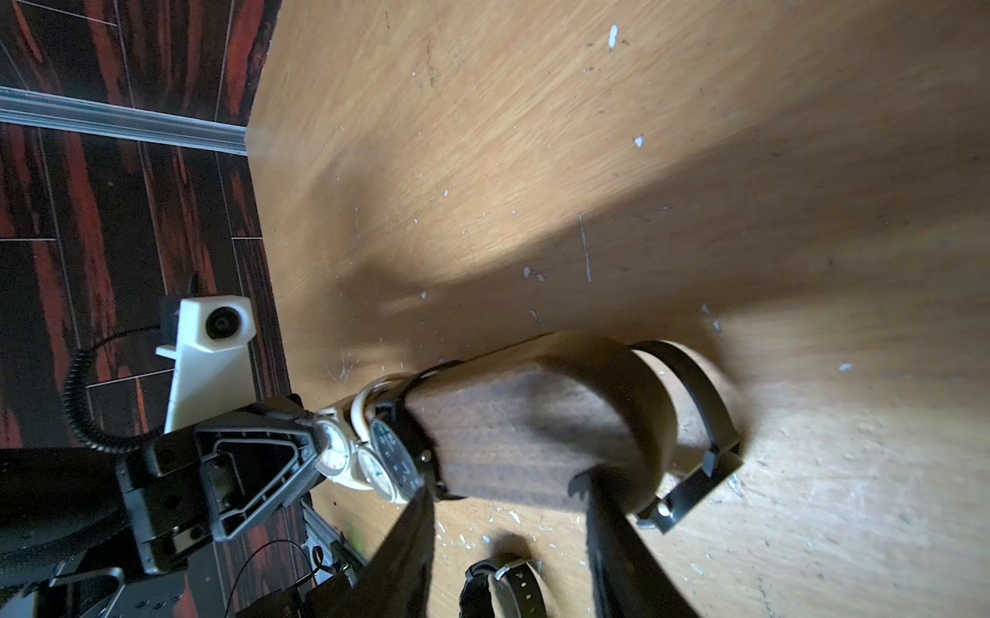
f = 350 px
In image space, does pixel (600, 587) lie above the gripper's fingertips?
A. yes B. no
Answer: B.
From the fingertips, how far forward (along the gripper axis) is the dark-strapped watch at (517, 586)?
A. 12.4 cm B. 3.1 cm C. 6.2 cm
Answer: C.
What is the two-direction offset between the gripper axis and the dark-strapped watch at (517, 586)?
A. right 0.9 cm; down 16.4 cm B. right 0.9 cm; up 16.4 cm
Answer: A.
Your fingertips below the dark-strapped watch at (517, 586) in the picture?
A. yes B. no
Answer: B.
